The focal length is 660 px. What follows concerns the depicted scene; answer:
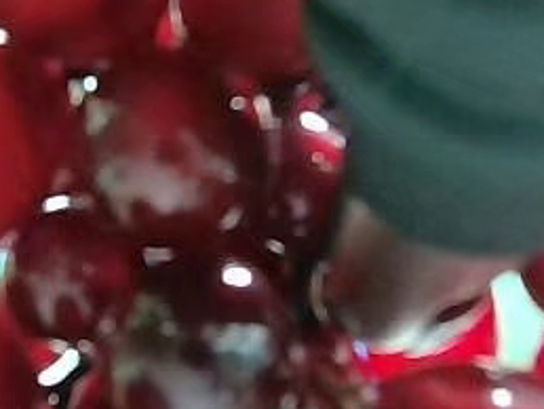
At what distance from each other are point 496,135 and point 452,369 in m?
0.046

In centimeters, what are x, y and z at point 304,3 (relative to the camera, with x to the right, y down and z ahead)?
(0.3, -1.9, 6.8)

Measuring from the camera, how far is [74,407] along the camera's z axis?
0.094m

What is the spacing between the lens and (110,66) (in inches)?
3.31

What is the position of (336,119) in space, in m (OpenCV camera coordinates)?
(0.008, -0.011, 0.090)

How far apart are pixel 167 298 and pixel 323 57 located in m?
0.037

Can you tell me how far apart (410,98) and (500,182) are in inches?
0.44

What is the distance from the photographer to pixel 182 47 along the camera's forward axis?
0.088 m

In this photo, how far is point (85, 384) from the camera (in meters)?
0.093

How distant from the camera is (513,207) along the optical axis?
0.066 metres

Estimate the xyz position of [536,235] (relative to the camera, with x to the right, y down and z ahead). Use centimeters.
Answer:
(2.6, 0.3, 7.0)

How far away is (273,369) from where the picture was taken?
0.279 feet

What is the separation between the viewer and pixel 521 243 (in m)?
0.071

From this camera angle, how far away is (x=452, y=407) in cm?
8.9

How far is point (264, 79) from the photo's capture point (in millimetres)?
90

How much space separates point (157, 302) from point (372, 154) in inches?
1.36
